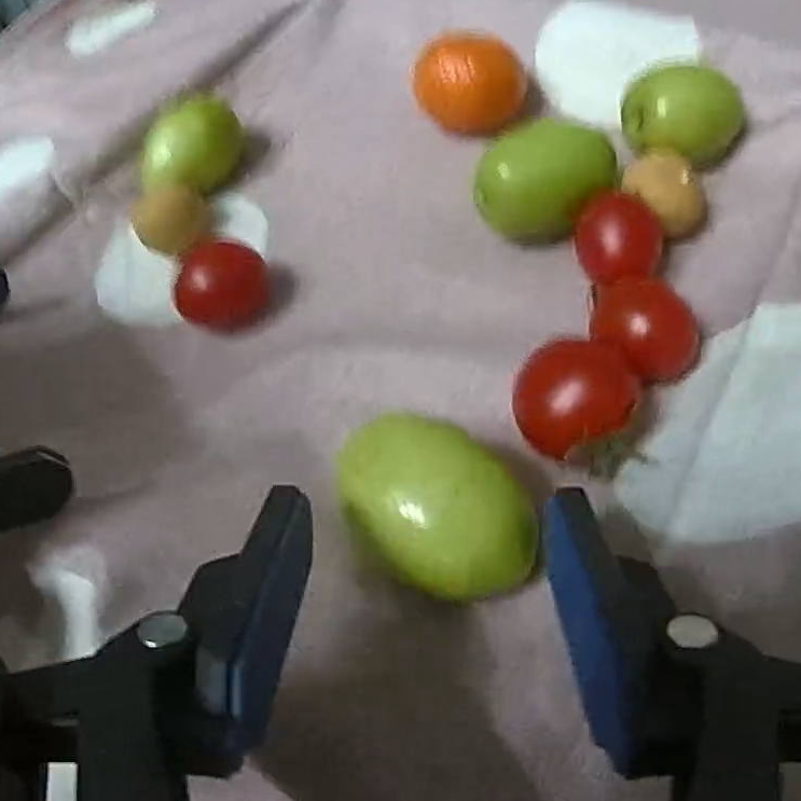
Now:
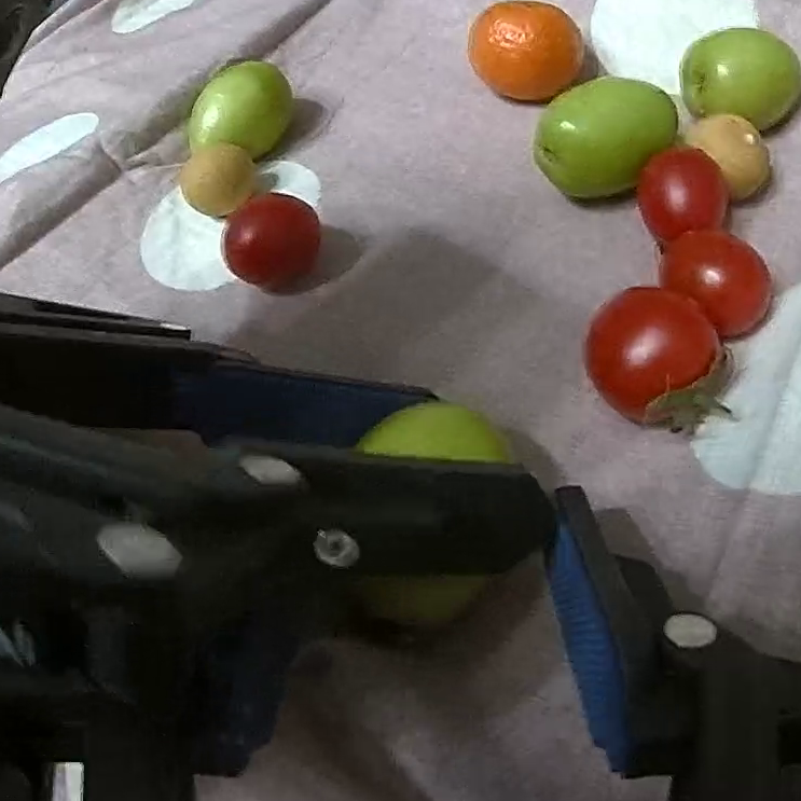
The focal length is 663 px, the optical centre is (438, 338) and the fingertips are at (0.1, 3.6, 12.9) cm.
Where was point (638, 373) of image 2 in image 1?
[560, 422]
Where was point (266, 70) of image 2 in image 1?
[215, 106]
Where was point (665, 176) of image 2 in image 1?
[600, 221]
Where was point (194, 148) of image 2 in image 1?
[145, 186]
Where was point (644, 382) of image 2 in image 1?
[565, 430]
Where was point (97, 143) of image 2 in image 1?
[51, 181]
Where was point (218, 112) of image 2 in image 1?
[167, 150]
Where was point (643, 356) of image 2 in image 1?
[565, 405]
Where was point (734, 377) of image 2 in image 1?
[656, 424]
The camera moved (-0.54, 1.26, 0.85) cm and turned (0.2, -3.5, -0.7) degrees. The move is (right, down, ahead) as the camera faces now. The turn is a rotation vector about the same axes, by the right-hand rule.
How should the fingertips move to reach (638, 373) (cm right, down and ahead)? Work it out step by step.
Match in image 1: (560, 422)
Lens distortion: small
With the camera's turn undone = (560, 422) rotated by (-0.2, 3.5, 0.7) degrees = (601, 427)
Parallax in y = 427 - 373 = 54 px
Pixels from centre = 427 - 338 = 89 px
Depth = (focal length * move down - pixels from centre * move ahead) / parallax = (663 * 1.26 - 89 * 0.85) / 54 = (835.38 - 75.65) / 54 = 759.73 / 54 = 14.1 cm
Right of the camera: about 4.4 cm
Down from the camera: about 0.8 cm
Offset = (right, down, depth) - fingertips = (4.4, 0.8, 14.1) - (0.1, 3.6, 12.9) = (4.3, -2.8, 1.2) cm
Between the fingers? no
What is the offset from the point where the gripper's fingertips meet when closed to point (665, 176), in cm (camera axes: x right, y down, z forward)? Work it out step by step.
Match in image 1: (600, 221)
Lens distortion: too large to triangulate
Depth: about 16.9 cm
Right of the camera: about 6.2 cm
Down from the camera: about -4.4 cm
Offset = (right, down, depth) - fingertips = (6.2, -4.4, 16.9) - (0.1, 3.6, 12.9) = (6.1, -8.0, 4.0) cm
Between the fingers? no
